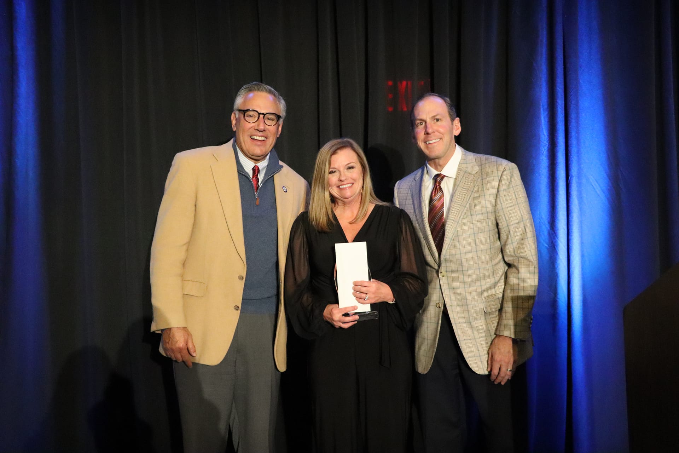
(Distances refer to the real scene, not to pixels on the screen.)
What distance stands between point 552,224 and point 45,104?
3102mm

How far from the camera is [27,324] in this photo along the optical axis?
282 cm

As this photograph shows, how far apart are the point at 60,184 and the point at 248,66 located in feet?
4.29

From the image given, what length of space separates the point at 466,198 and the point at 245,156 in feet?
3.35

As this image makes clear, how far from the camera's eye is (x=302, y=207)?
2.32 m

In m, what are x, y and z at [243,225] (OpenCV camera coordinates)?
(-0.43, -0.01, 2.16)

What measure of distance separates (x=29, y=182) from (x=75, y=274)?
60 cm

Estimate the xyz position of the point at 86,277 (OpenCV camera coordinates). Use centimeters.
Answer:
(-147, 30, 281)

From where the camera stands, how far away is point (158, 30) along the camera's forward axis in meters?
2.85

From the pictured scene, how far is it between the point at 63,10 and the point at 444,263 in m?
2.62

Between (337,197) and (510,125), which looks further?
(510,125)

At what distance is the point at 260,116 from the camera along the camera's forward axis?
7.20 feet

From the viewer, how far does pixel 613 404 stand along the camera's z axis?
2887 millimetres

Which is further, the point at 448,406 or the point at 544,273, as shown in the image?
the point at 544,273

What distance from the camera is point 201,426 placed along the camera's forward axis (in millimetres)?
2102

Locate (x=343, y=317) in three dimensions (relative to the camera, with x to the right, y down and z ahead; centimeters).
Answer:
(1, 35, 188)

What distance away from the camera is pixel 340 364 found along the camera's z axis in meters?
1.97

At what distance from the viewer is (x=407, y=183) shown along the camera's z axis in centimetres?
241

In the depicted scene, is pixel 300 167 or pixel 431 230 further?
pixel 300 167

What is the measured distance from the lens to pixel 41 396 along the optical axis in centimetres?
281

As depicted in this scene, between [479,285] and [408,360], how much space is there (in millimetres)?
454
